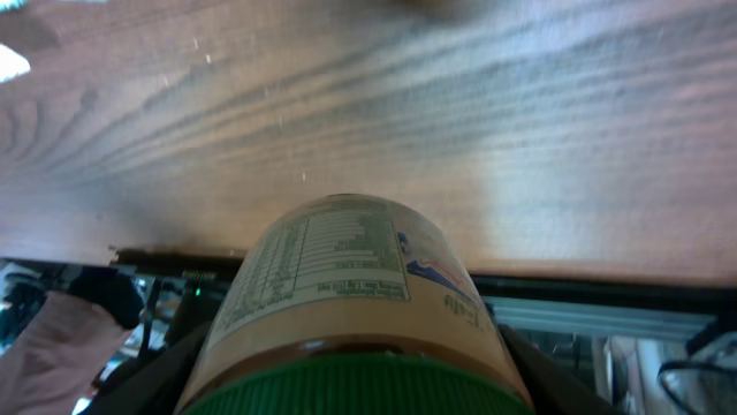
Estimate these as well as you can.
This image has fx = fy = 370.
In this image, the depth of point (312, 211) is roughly 10 cm.
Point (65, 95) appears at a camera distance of 21 cm.
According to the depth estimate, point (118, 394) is 6 cm from the camera.
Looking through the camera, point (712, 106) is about 13 cm away.
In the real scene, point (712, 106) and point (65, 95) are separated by 30 cm, point to point.
